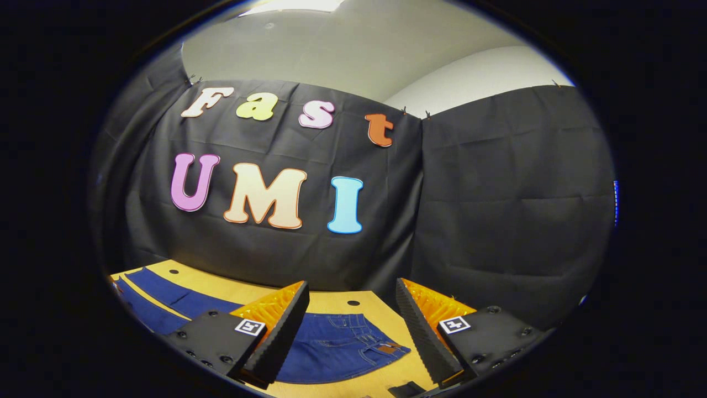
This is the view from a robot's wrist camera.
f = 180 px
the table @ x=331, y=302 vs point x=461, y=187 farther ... Point x=461, y=187
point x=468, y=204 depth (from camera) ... 69.9 cm
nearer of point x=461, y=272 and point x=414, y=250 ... Point x=461, y=272
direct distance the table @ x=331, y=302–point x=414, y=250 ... 54.0 cm
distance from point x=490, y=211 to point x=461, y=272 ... 34.1 cm
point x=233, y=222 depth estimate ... 58.3 cm
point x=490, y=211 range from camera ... 60.6 cm
